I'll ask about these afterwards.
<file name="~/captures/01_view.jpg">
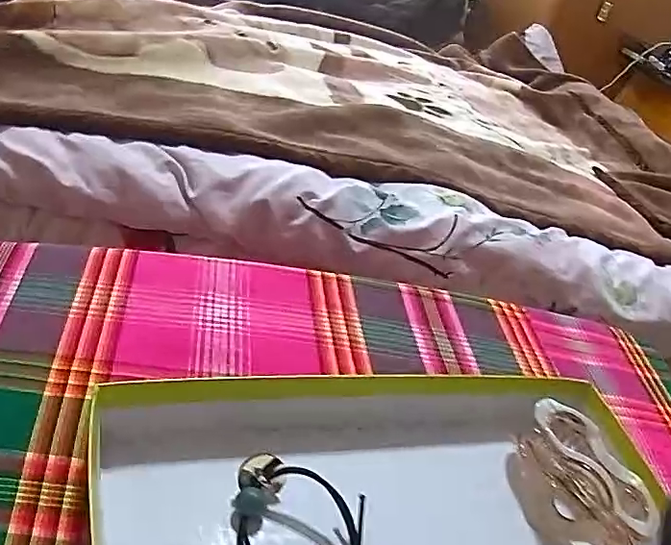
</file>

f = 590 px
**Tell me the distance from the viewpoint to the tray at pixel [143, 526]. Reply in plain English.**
208 mm from the camera.

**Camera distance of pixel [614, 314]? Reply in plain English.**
Roughly 754 mm from the viewpoint.

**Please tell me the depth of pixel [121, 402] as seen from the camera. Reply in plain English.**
About 231 mm.

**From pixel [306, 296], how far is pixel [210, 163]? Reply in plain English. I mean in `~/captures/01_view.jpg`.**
Around 321 mm, point to point.

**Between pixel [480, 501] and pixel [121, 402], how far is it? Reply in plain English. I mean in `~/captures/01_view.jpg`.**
About 177 mm apart.

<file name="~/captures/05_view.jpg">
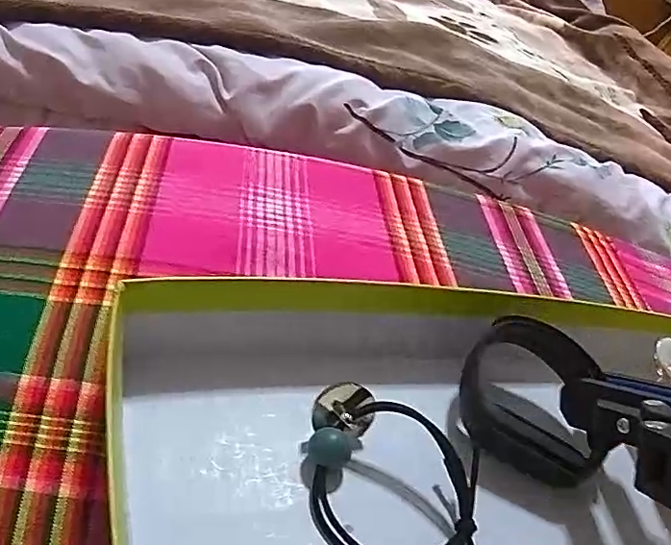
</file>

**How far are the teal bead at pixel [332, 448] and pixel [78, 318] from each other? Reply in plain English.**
Just about 100 mm.

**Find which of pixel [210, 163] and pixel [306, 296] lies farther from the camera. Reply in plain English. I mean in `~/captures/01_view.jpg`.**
The more distant is pixel [210, 163].

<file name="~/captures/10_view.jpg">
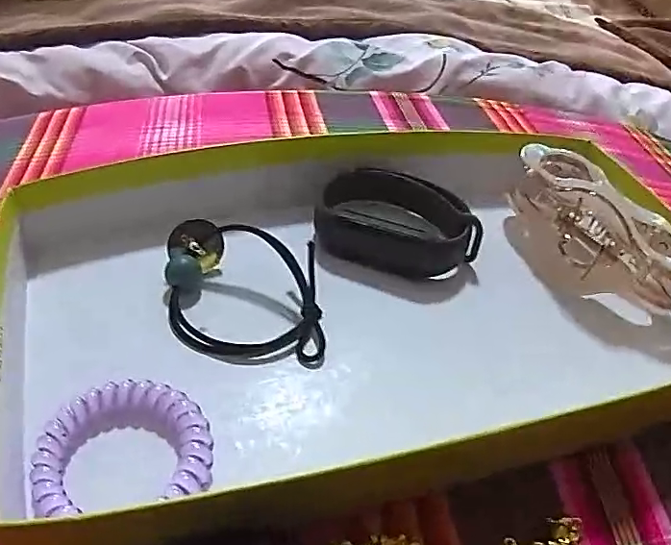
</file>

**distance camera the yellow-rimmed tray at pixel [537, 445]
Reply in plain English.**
I'd estimate 153 mm.

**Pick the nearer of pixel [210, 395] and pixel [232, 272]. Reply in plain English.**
Pixel [210, 395] is closer to the camera.

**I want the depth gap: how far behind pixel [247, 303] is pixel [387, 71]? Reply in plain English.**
Close to 415 mm.

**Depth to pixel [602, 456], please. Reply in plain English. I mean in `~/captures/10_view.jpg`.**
The depth is 175 mm.

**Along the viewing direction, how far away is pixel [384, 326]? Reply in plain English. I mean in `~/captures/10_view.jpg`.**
Depth: 205 mm.

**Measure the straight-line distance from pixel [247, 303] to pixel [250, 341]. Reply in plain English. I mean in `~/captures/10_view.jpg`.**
Somewhere around 19 mm.

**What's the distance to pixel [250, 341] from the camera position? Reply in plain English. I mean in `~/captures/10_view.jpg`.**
It's 193 mm away.

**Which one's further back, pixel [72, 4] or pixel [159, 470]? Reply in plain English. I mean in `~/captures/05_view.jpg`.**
Probably pixel [72, 4].

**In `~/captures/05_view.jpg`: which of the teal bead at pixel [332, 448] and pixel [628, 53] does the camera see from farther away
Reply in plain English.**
Pixel [628, 53] is further.

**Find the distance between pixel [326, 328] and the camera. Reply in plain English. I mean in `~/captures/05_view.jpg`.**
201 mm from the camera.

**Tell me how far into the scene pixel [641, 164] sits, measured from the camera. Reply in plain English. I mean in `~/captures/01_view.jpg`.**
Close to 1396 mm.

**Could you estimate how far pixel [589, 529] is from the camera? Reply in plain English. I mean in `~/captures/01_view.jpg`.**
The camera is 253 mm from pixel [589, 529].

